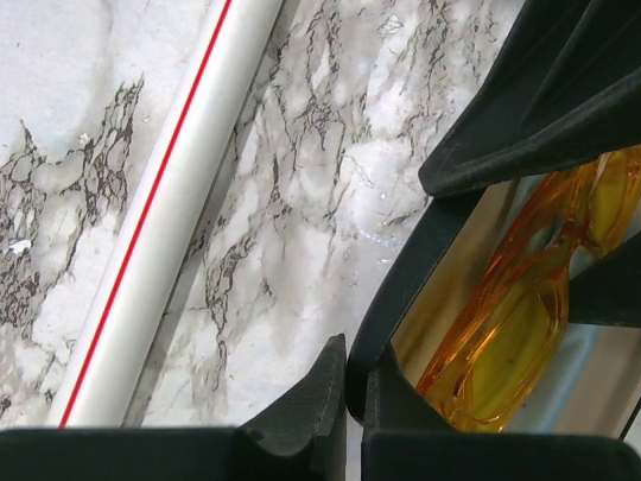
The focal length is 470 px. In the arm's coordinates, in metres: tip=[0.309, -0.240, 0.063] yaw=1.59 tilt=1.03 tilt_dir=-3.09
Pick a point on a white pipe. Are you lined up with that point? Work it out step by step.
White pipe: pixel (93, 397)
Going straight down, the gripper lands at: (373, 353)
Offset right in the picture: about -0.102 m
Offset up in the picture: about -0.017 m
Picture right, in the arm's axes = (cos(yaw), sin(yaw)) = (cos(1.59), sin(1.59)) = (-0.019, 1.000)
Picture up, in the arm's axes = (-sin(yaw), cos(yaw)) = (-1.000, -0.019)
Move = offset right * picture right + offset up * picture up = -0.102 * (-0.019, 1.000) + (-0.017) * (-1.000, -0.019) = (0.019, -0.102) m
New position = tip + move = (0.309, -0.240) + (0.019, -0.102) = (0.328, -0.342) m
Distance to move = sqrt(0.019^2 + (-0.102)^2) = 0.104 m
Lined up (within 0.02 m)? 0.104 >= 0.02, so no
